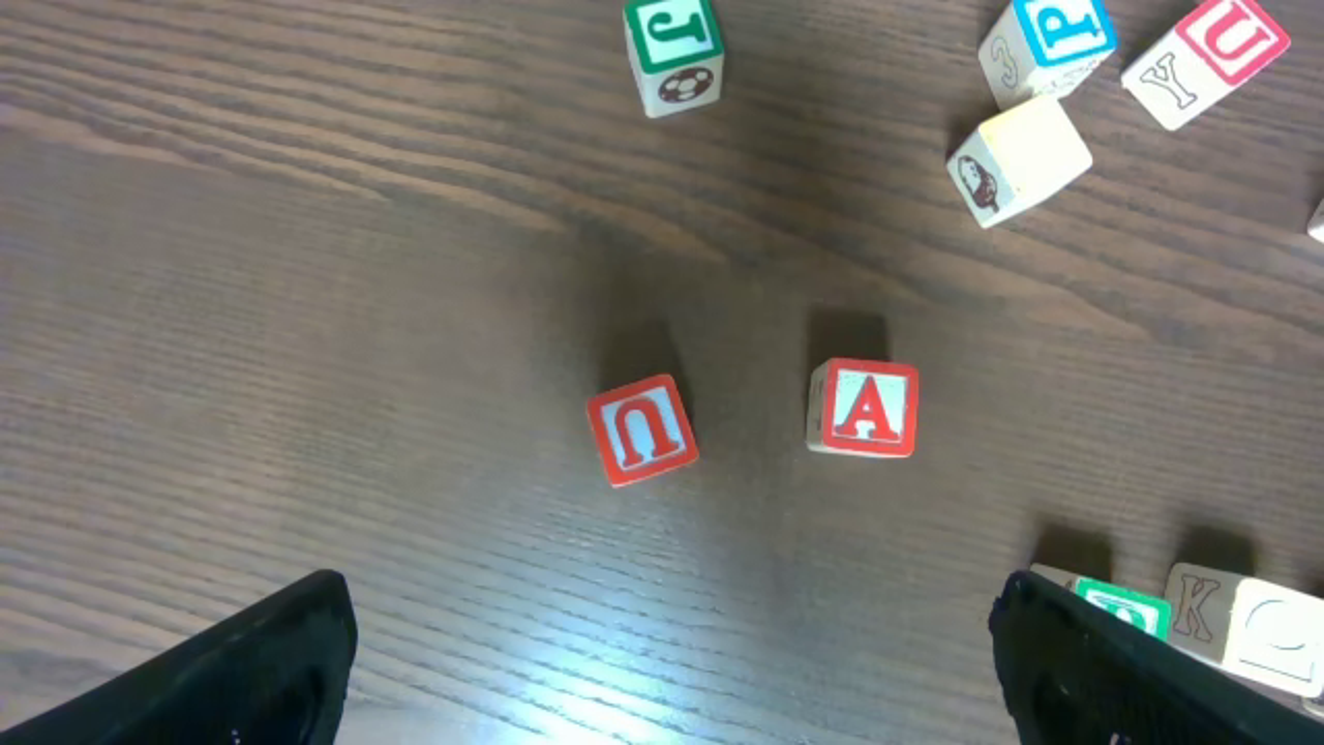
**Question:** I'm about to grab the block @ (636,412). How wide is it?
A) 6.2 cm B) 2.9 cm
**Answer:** B) 2.9 cm

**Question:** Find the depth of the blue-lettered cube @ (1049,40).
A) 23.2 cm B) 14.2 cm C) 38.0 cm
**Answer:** A) 23.2 cm

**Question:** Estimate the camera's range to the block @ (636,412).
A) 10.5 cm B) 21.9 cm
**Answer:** B) 21.9 cm

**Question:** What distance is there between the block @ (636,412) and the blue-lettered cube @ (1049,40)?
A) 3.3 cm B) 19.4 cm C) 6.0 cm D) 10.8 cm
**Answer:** B) 19.4 cm

